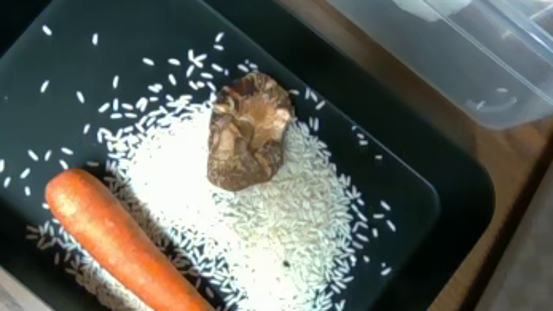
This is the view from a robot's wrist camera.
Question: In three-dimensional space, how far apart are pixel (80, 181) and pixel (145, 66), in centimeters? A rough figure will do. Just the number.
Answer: 8

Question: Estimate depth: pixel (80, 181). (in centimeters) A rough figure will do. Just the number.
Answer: 25

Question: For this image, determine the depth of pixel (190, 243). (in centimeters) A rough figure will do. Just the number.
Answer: 28

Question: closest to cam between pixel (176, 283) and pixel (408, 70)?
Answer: pixel (176, 283)

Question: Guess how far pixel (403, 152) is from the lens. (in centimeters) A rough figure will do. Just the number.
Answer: 30

